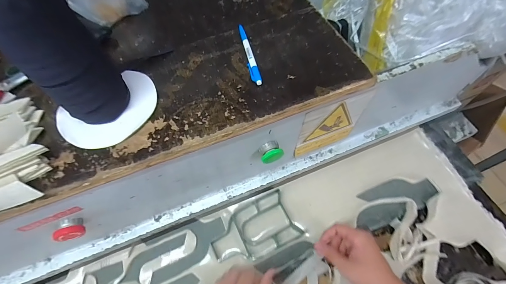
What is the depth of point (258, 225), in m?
0.539
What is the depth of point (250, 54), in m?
0.392
